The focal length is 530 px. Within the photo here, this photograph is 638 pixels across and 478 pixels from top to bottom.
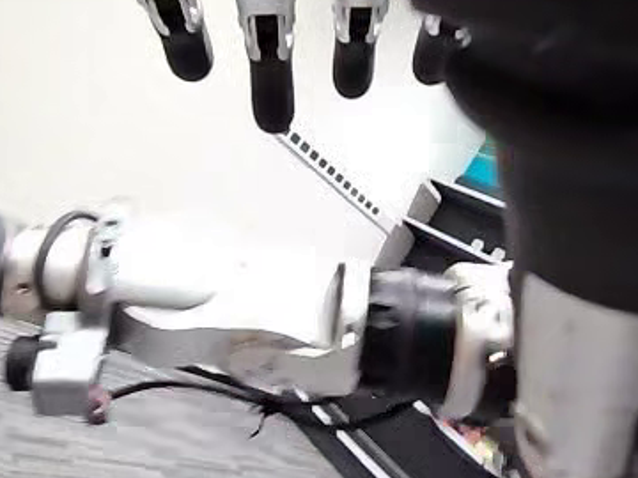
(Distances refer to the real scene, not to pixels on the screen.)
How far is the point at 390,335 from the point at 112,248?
16.1cm

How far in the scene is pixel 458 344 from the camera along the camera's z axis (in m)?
0.276

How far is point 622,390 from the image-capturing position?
0.145m

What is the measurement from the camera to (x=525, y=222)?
0.396ft

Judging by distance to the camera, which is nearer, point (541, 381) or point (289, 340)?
point (541, 381)

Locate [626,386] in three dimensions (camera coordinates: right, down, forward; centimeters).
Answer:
(8.2, 3.9, 14.4)

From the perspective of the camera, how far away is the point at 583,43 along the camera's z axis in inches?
3.03

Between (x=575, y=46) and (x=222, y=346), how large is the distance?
242mm

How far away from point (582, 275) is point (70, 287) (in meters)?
0.272

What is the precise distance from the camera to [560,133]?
0.304 feet

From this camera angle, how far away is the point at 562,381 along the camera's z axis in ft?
0.510

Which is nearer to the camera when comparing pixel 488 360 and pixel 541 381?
pixel 541 381

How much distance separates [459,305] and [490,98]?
0.196m

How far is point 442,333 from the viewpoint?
0.909ft

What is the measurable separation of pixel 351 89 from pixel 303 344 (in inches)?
5.26

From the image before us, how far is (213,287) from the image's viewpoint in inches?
11.66

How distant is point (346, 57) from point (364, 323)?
137 millimetres

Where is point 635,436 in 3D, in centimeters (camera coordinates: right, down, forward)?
(9.6, 6.0, 16.4)

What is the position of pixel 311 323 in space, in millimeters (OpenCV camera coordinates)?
(-4, 44, 283)

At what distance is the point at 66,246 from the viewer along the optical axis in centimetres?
30.9
